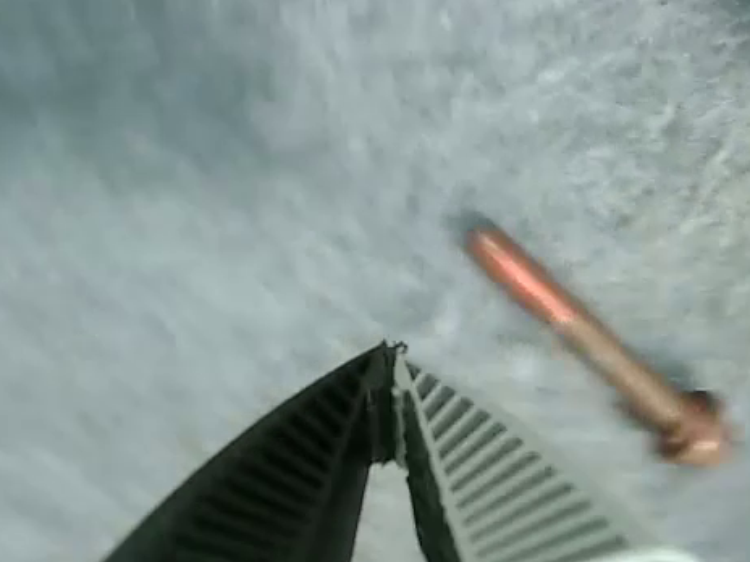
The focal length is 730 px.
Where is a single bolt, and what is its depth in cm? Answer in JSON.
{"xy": [587, 348], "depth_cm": 17.3}
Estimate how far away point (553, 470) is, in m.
0.096
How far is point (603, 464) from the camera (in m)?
0.184
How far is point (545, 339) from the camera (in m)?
0.176
